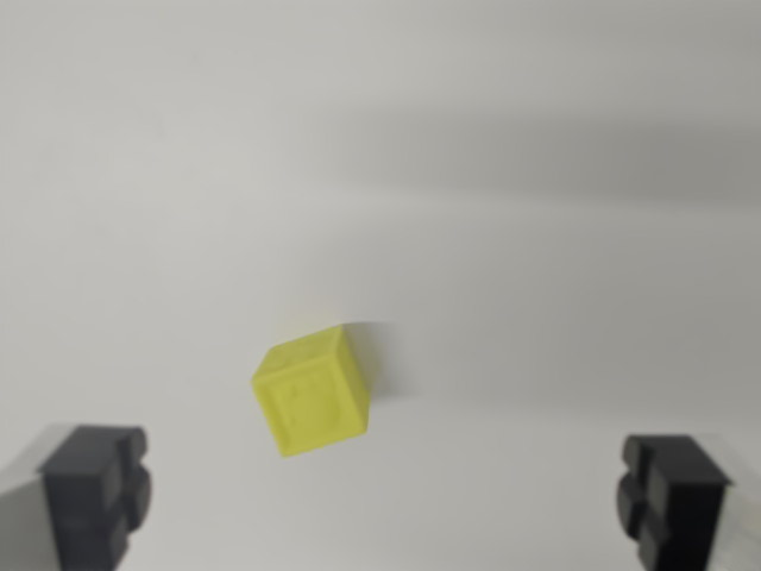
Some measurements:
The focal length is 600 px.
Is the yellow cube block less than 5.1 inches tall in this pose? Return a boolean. true
